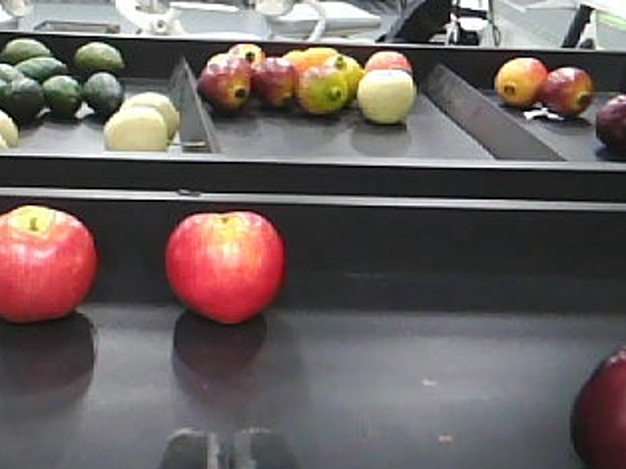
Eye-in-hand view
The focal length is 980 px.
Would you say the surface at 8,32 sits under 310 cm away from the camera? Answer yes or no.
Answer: Yes.
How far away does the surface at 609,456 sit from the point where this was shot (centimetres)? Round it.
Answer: 61 cm.
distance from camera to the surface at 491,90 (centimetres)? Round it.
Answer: 169 cm.
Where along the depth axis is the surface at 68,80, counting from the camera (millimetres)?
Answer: 1376 mm.
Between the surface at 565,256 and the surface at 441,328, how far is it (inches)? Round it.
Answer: 7 in.
